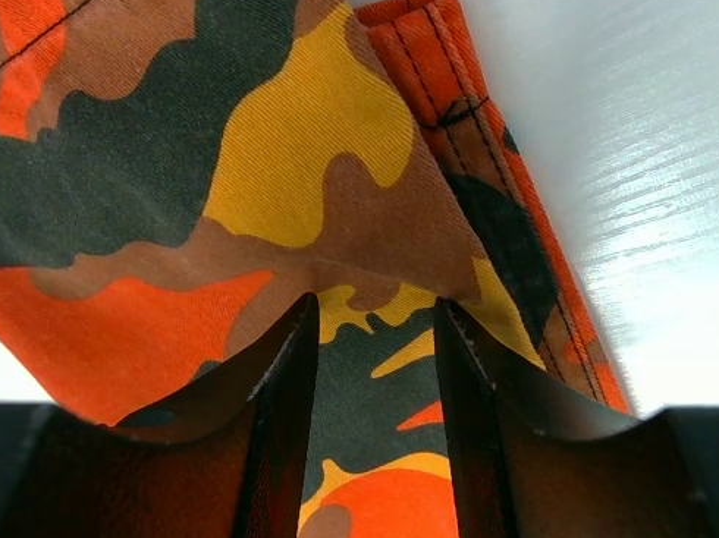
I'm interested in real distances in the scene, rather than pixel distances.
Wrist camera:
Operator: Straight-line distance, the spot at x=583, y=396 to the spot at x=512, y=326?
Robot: 2.0 inches.
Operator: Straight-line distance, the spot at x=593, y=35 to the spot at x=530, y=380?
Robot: 2.5 inches.
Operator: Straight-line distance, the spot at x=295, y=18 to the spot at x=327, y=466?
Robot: 5.6 inches.
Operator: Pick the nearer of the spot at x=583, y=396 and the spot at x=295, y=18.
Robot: The spot at x=583, y=396.
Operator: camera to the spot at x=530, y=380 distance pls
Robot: 3.6 inches.
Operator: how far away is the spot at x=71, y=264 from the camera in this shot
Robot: 6.7 inches.
